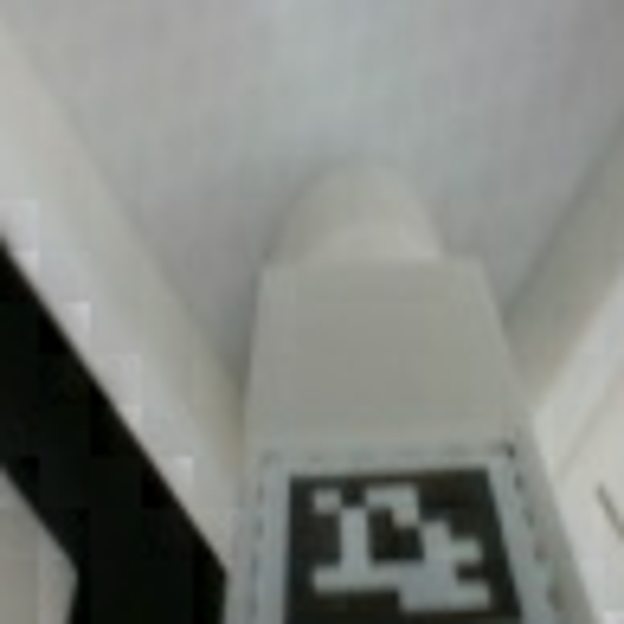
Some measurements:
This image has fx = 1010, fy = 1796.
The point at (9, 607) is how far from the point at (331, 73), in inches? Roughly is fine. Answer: 3 inches
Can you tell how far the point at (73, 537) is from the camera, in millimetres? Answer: 187 millimetres
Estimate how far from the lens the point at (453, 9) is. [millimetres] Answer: 171 millimetres
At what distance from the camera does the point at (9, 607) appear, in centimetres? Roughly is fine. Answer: 17 centimetres
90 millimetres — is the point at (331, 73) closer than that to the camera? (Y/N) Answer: N
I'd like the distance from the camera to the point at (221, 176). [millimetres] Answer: 174 millimetres
